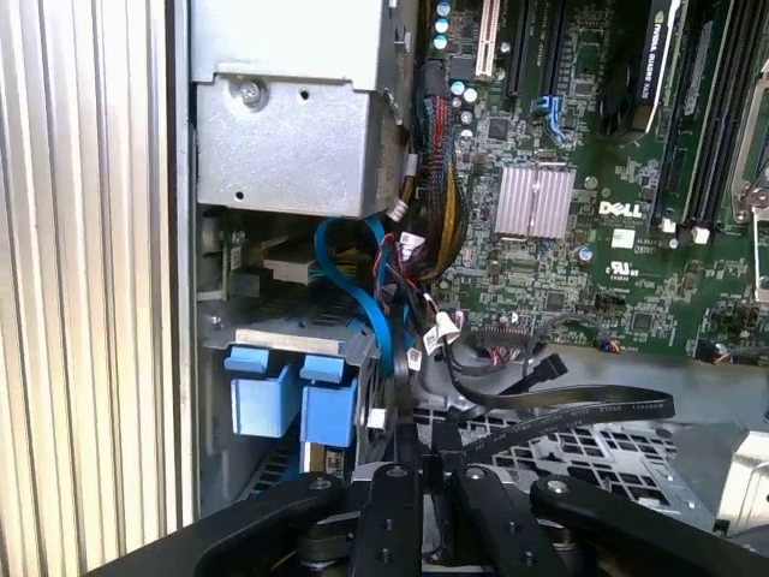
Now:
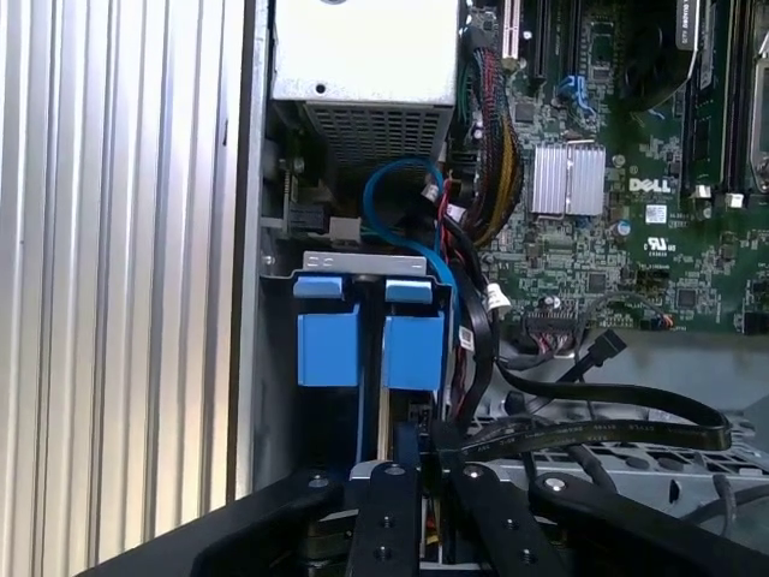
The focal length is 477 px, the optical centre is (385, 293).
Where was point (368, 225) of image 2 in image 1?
[318, 267]
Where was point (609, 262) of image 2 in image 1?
[570, 283]
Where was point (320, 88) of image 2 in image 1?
[239, 195]
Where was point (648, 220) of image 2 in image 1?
[614, 244]
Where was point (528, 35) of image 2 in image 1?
[506, 47]
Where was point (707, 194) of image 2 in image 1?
[671, 229]
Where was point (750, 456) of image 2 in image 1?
[662, 479]
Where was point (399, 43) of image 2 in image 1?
[310, 156]
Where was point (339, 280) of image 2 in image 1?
[265, 355]
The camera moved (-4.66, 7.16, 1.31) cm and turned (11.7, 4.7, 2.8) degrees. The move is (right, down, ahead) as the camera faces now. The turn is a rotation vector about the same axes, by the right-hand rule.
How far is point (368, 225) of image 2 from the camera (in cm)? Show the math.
Match in image 1: (318, 267)
Lens distortion: small
With the camera's turn undone = (318, 267) rotated by (-11.7, -4.7, -2.8) degrees = (278, 370)
Shift in y = 370 - 225 = 145 px
Pixels from centre = 370 - 293 = 77 px
Depth = (focal length * move down - pixels from centre * move ahead) / shift = (477 * 7.16 - 77 * 1.31) / 145 = (3415.32 - 100.87) / 145 = 3314.45 / 145 = 22.9 cm
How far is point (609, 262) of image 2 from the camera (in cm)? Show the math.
Match in image 1: (570, 283)
Lens distortion: small
With the camera's turn undone = (570, 283) rotated by (-11.7, -4.7, -2.8) degrees = (530, 372)
Shift in y = 372 - 262 = 110 px
Pixels from centre = 372 - 293 = 79 px
Depth = (focal length * move down - pixels from centre * move ahead) / shift = (477 * 7.16 - 79 * 1.31) / 110 = (3415.32 - 103.49) / 110 = 3311.83 / 110 = 30.1 cm
